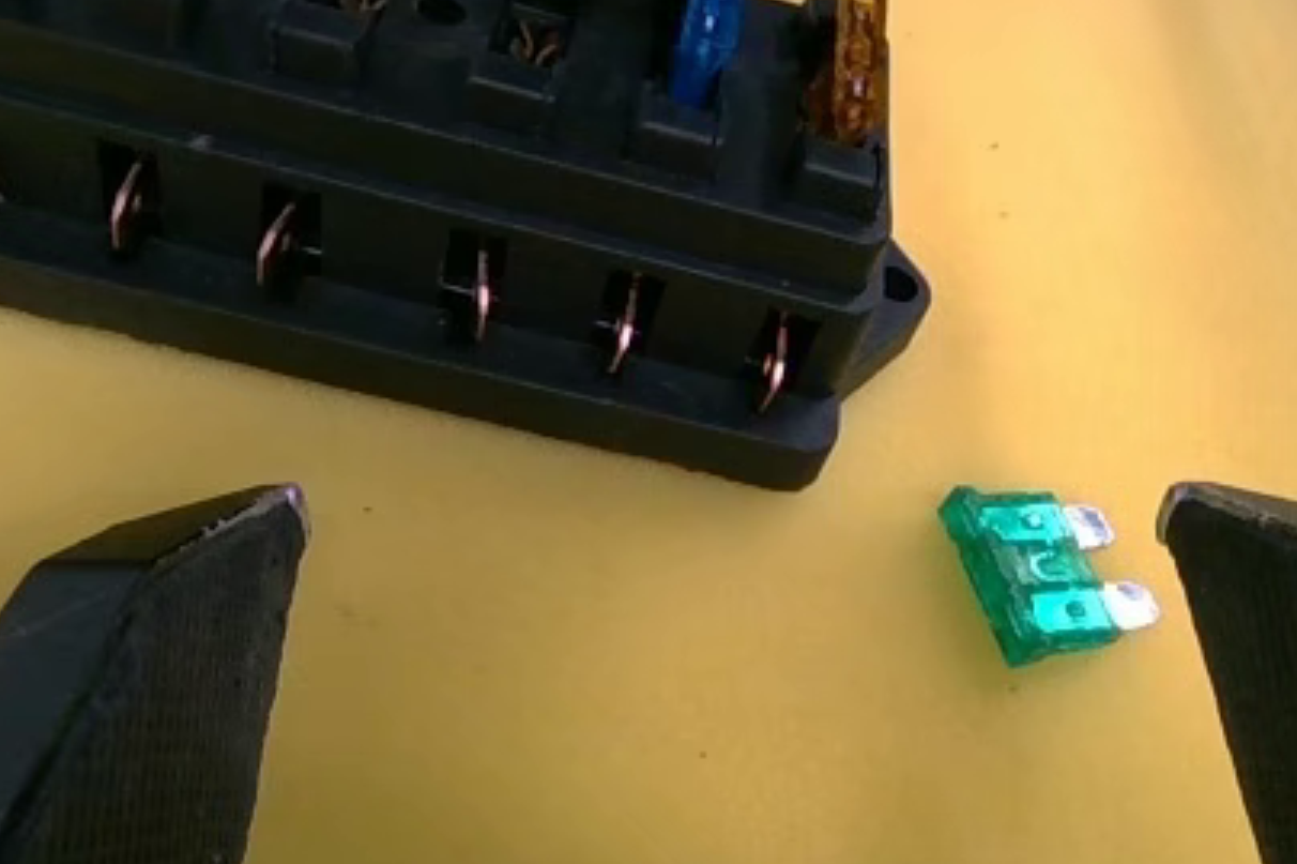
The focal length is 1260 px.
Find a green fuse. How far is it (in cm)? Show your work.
Pixel: (1025, 544)
Edge pixels: (1016, 492), (1088, 647)
Size in pixels = √((1088 - 1016)² + (647 - 492)²) = 171 px
True size ≈ 1.7 cm
Depth = focal length · true size / size in pixels = 1260 · 1.7 / 171 = 12.5 cm
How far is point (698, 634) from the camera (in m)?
0.113
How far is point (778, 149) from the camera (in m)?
0.119
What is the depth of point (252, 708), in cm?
9.1
